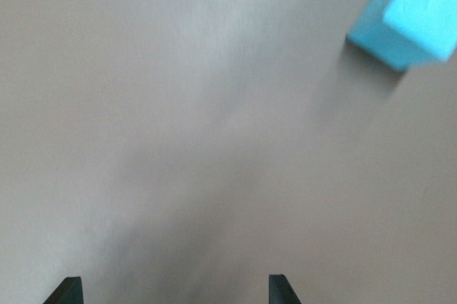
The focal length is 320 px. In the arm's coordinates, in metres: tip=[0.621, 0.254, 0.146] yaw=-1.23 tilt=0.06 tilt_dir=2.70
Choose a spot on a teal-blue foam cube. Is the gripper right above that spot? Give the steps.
Teal-blue foam cube: pixel (406, 26)
Spot straight below the gripper: (191, 199)
Gap right in the picture: about 0.170 m
Gap up in the picture: about 0.148 m
Picture right, in the arm's axes = (cos(yaw), sin(yaw)) = (cos(-1.23), sin(-1.23)) = (0.334, -0.942)
Picture up, in the arm's axes = (-sin(yaw), cos(yaw)) = (0.942, 0.334)
Move = gap right * picture right + gap up * picture up = 0.170 * (0.334, -0.942) + 0.148 * (0.942, 0.334) = (0.196, -0.111) m
Goal = tip + move = (0.621, 0.254) + (0.196, -0.111) = (0.817, 0.143) m
Distance to move = sqrt(0.196^2 + (-0.111)^2) = 0.225 m
Lined up (within 0.02 m)? 0.225 >= 0.02, so no
